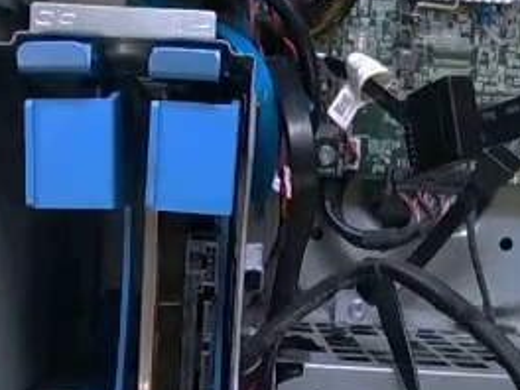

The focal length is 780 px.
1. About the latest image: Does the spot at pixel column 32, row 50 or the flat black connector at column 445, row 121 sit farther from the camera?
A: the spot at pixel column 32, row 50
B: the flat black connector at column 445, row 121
A
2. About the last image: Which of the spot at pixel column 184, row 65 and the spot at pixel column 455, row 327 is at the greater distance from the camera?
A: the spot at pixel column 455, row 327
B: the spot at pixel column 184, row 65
A
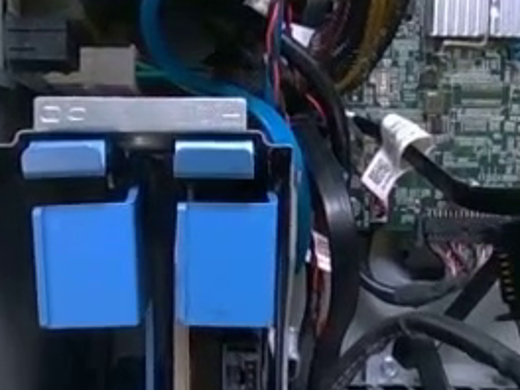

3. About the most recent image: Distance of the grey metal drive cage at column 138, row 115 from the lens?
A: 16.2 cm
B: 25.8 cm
A
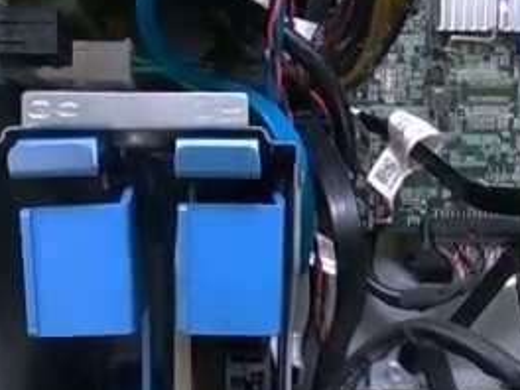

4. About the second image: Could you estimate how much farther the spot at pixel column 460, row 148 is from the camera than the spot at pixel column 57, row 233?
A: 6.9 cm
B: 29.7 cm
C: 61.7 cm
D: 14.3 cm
D
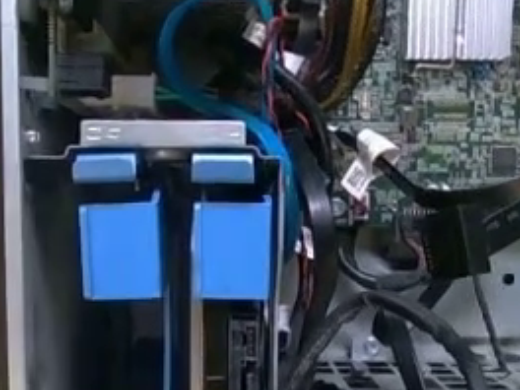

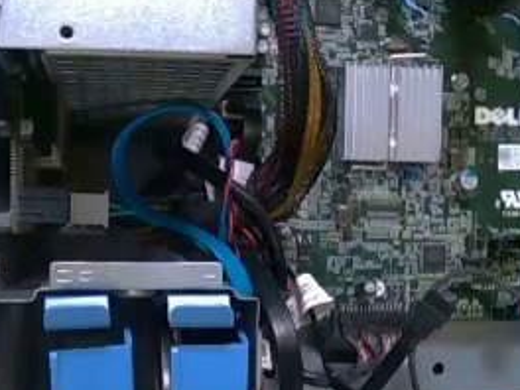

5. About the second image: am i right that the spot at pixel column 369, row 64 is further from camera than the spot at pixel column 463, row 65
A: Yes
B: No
B
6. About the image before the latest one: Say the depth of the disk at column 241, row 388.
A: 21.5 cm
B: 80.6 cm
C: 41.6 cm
A
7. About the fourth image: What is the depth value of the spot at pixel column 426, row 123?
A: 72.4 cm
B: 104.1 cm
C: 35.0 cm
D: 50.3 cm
C
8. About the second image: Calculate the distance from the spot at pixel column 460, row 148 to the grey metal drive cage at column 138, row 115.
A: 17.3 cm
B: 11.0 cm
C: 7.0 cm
A
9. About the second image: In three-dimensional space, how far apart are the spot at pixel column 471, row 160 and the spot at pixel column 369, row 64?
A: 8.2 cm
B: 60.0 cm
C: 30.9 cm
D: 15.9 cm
A
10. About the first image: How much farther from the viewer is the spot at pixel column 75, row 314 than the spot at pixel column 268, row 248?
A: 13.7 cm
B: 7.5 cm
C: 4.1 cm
B
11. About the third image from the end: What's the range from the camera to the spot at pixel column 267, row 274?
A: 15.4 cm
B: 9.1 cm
A
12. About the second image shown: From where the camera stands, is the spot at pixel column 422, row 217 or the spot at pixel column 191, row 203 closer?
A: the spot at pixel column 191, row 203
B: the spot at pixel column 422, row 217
A
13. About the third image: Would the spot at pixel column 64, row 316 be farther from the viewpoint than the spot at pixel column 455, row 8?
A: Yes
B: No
B
